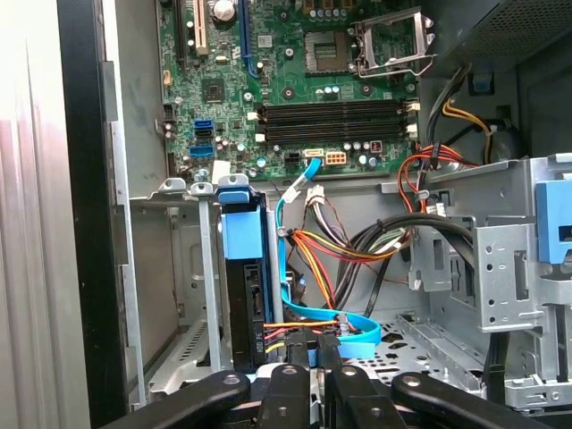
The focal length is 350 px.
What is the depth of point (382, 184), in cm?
34.7
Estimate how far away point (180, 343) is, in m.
0.28
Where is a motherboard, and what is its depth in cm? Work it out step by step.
Location: (266, 94)
Edge pixels: (162, 91), (415, 85)
Size in the image = sqrt((415 - 162)^2 + (91 - 85)^2) = 253 px
Physical size ≈ 24.4 cm
Depth = focal length * physical size / size in the image = 350 * 24.4 / 253 = 33.8 cm
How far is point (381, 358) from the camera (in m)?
0.27
